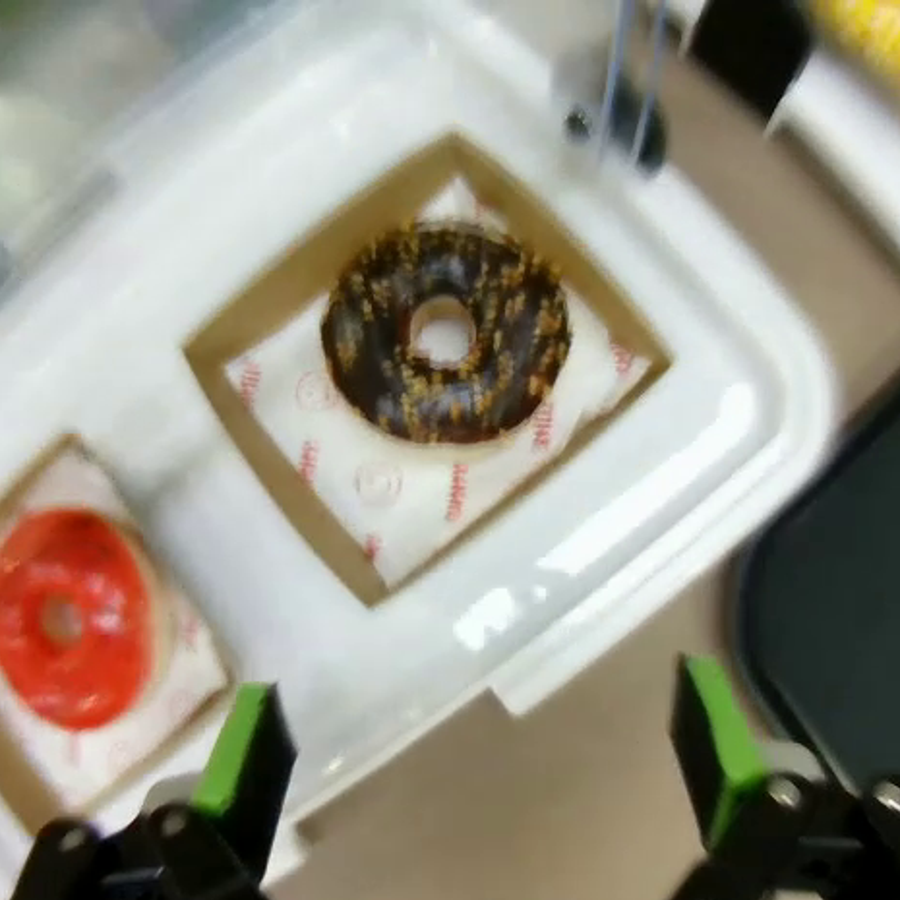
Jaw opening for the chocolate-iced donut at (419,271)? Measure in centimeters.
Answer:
9.1 centimeters
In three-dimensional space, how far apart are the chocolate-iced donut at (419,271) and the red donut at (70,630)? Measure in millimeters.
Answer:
201 millimeters
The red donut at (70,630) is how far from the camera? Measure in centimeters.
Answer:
26.1 centimeters
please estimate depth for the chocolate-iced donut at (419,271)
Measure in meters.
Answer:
0.251 meters
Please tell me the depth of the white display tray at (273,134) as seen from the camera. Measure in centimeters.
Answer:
30.8 centimeters
